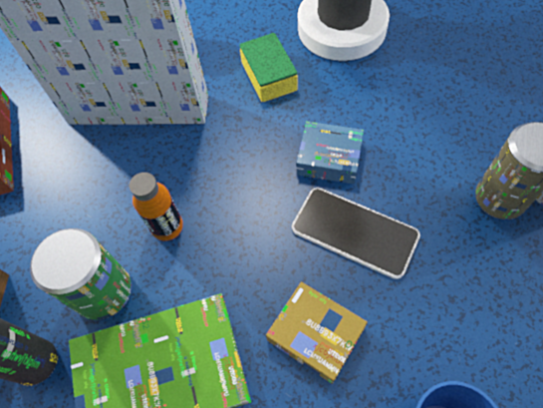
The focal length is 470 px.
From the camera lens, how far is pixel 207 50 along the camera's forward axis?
2.551 ft

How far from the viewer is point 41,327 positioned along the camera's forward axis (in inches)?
22.50

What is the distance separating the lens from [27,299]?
59.0 centimetres

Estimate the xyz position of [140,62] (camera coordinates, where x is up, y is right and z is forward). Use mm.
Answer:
(178, -164, 600)

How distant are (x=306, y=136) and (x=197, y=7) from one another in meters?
0.35

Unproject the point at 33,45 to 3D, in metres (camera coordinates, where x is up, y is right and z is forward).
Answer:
(0.193, -0.290, 0.582)

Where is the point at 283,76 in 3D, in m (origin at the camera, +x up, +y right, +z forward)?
(0.186, 0.018, 0.690)

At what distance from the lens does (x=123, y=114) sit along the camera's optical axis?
69.3cm

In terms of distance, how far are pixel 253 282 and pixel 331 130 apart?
23.5cm

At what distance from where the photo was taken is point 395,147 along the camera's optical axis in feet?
2.19

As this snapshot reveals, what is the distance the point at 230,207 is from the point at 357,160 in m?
0.18

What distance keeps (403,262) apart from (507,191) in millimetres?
147

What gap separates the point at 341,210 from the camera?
0.61m

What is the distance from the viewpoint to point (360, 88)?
722 mm

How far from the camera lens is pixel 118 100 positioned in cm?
66.6

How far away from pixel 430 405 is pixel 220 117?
1.558 ft

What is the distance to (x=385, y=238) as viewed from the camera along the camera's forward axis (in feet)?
1.95
